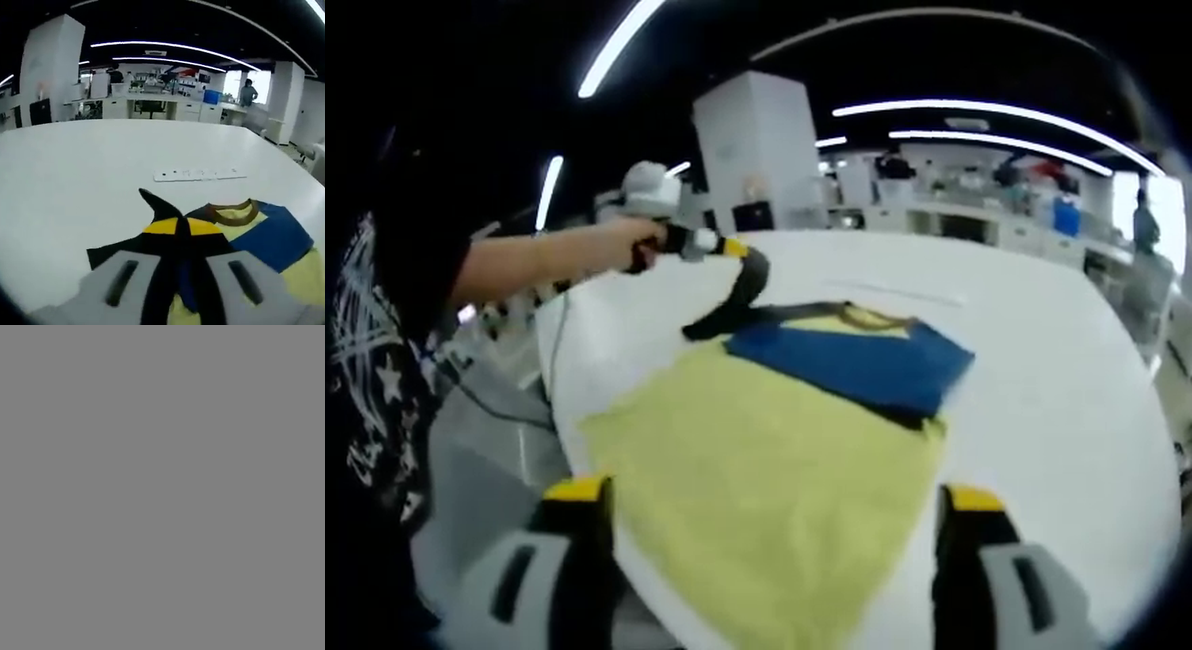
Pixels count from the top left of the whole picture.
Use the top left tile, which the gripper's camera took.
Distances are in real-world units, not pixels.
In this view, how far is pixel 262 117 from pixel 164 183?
2567mm

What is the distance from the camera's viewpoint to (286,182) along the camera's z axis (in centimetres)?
37.4

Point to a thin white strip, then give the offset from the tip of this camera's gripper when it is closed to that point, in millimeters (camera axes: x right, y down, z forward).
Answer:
(198, 174), offset (89, -12, 273)

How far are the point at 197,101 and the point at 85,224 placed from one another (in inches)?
96.00

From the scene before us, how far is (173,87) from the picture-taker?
5.175 metres

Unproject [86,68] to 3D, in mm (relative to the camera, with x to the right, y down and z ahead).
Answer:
(-3193, -3641, 4188)

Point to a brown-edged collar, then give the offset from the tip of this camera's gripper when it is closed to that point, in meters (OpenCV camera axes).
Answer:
(232, 211), offset (0.136, 0.061, 0.146)

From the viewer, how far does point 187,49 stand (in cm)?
442.0

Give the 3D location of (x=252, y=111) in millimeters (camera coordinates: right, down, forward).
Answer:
(1631, -953, 2135)

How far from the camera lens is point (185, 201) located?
0.306 metres

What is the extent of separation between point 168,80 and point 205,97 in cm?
349.3

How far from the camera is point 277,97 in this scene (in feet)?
9.343

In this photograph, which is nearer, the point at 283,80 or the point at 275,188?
the point at 275,188

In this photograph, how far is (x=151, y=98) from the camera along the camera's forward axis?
208.0cm

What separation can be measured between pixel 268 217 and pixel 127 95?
237.9 cm

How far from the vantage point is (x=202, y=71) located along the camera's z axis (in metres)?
5.238

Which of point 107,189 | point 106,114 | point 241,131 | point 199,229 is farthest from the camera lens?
point 106,114

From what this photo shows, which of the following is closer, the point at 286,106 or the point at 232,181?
the point at 232,181

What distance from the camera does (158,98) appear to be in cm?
213.3

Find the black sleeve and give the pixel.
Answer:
(110, 253)
